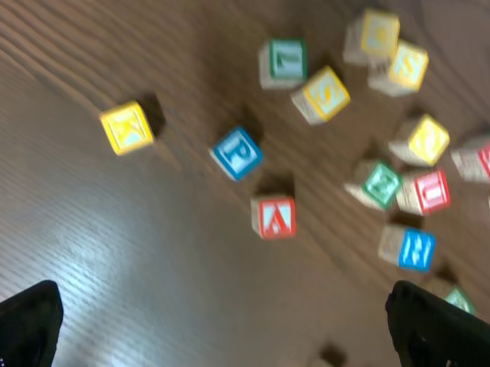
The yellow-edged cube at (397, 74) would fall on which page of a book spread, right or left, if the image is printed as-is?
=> right
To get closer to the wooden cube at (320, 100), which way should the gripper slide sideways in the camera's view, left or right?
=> right
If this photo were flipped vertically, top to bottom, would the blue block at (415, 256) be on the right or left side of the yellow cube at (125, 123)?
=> right
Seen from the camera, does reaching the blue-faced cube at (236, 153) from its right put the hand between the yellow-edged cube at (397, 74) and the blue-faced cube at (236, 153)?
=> yes
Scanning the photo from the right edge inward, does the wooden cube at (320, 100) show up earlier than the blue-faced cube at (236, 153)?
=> yes
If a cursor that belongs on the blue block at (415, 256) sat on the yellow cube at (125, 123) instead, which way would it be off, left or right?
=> left
